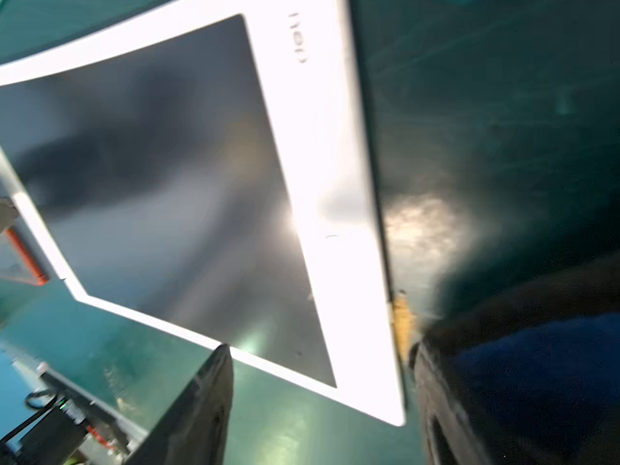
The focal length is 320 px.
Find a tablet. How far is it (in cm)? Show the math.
Location: (171, 139)
Opposite edges: (142, 14), (282, 377)
Apparent span = √((282 - 142)² + (377 - 14)²) = 389 px
Real span ≈ 16.0 cm
Depth = focal length · real span / apparent span = 320 · 16.0 / 389 = 13.2 cm
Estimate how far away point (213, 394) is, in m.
0.080
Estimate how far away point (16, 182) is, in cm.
21.4
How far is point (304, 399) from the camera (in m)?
0.165
